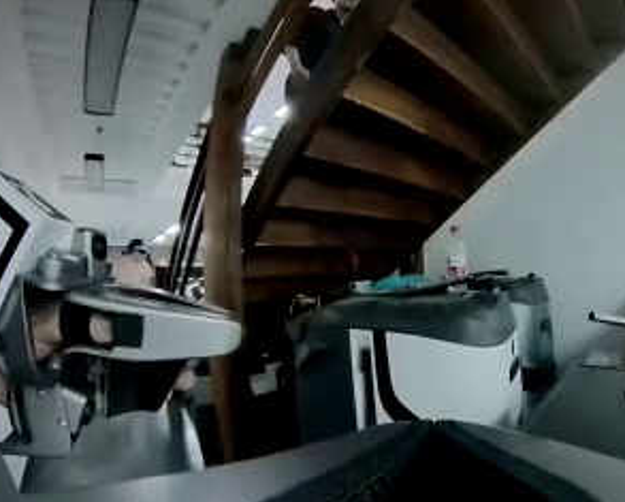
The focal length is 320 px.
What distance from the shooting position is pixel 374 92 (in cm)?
118.2

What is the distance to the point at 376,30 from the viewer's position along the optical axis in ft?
2.94

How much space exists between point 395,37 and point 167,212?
5110 mm

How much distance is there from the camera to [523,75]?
4.045 feet

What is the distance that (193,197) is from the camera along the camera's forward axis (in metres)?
2.11

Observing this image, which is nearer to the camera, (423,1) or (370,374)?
(370,374)

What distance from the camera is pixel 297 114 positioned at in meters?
1.24

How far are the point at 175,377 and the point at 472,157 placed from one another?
177.1cm

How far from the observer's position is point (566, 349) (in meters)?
1.43

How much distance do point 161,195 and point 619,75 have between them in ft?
17.31

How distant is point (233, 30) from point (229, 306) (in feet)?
4.55

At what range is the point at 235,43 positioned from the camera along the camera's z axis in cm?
162.6

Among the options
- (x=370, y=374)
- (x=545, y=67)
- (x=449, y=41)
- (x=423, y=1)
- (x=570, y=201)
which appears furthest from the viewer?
(x=570, y=201)

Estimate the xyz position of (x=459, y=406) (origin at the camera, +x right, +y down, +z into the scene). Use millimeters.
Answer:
(331, 386, 674)

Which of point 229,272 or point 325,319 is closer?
point 325,319

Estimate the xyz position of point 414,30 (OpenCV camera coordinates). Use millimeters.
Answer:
(301, -781, 972)

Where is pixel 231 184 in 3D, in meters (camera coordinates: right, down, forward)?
(-0.394, -0.311, 1.617)

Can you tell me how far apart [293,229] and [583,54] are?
72.09 inches

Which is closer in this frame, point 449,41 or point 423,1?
point 423,1

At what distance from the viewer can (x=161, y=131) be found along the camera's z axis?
9.862ft

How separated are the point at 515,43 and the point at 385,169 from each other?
0.83 meters

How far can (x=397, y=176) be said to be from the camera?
61.56 inches

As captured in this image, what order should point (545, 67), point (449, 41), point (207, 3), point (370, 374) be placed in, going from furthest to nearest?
point (207, 3), point (545, 67), point (449, 41), point (370, 374)
